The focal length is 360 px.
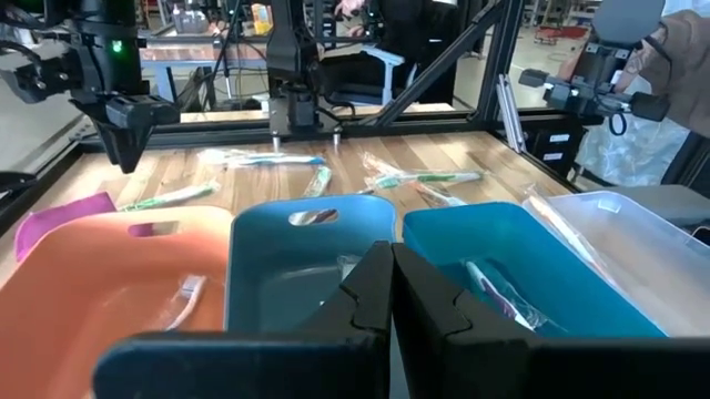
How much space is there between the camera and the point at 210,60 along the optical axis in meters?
1.510

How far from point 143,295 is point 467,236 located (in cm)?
31.5

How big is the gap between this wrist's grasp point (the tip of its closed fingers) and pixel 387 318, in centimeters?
4.6

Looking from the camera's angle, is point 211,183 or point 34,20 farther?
point 211,183

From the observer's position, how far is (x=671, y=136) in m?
1.867

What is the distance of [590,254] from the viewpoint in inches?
12.64

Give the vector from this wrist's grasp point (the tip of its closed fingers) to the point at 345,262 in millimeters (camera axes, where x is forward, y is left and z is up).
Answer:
(249, 22, -40)

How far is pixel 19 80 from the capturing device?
29.8 cm

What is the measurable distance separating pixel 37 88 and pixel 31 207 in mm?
213

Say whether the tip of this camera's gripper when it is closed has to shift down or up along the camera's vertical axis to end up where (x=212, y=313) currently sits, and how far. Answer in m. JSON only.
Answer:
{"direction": "down", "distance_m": 0.077}

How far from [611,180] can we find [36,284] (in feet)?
8.717

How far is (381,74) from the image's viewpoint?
201.3 cm

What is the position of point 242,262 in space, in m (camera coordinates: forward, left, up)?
(0.297, 0.095, -0.049)

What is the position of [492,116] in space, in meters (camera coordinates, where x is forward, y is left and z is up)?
(0.703, -0.265, 0.168)

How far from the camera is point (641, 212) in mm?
365

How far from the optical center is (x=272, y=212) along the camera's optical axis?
32.6cm

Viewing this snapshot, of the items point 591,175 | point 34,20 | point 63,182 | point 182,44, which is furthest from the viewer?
point 591,175

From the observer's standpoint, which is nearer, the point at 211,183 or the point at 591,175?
the point at 211,183

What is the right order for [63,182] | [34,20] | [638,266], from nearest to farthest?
1. [34,20]
2. [638,266]
3. [63,182]

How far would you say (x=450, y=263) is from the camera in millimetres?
376

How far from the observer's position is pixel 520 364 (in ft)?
0.122

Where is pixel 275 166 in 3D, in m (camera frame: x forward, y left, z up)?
(0.559, 0.127, 0.055)

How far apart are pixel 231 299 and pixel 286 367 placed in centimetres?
21.7

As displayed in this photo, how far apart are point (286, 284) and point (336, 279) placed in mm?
48

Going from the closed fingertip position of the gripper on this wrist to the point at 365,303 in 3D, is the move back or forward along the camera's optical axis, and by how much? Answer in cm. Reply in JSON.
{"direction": "back", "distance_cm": 4.2}

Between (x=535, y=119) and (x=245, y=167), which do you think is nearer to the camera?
(x=245, y=167)

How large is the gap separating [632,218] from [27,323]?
0.534m
